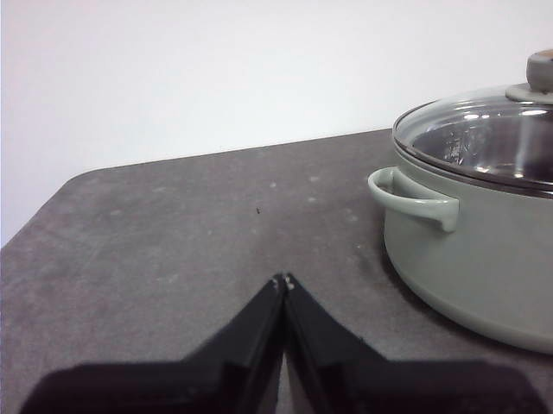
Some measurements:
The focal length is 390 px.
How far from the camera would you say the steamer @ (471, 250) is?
I'd say 26.4 cm.
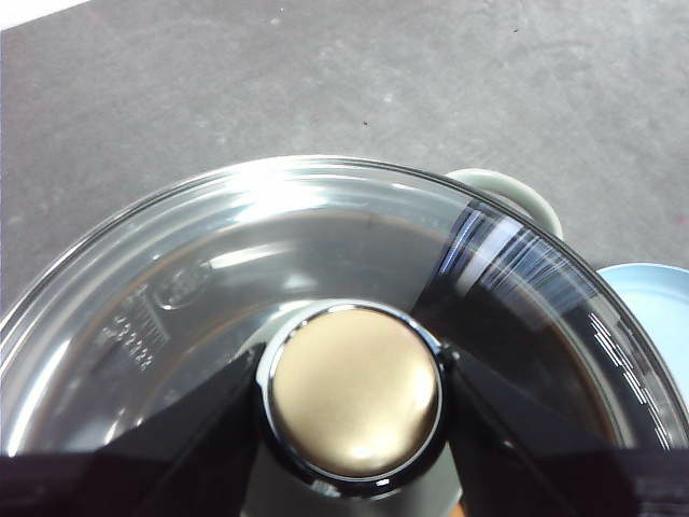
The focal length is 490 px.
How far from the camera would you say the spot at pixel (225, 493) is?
I'd say 10.3 cm.
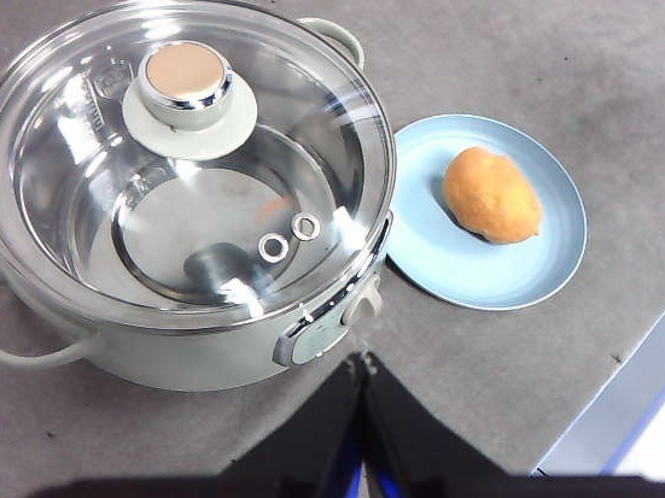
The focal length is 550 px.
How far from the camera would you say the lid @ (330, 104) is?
I'd say 38.8 cm.
